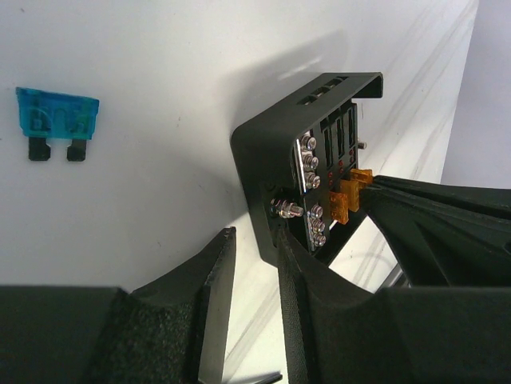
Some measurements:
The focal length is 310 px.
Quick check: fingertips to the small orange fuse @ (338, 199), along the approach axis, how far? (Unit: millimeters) 23 mm
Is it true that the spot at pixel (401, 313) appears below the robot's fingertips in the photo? yes
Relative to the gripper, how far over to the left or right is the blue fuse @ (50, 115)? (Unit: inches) left by 1.9 in
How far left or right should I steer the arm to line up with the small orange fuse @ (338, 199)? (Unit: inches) right by 2.0 in
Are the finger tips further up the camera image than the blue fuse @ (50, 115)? no
